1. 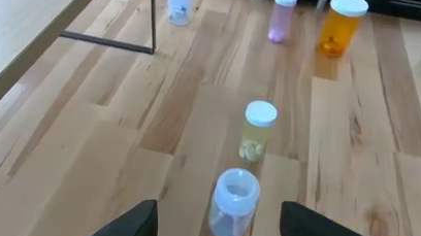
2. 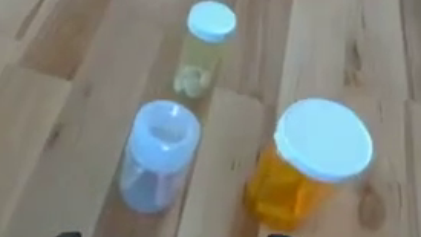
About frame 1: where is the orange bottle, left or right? right
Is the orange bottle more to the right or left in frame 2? right
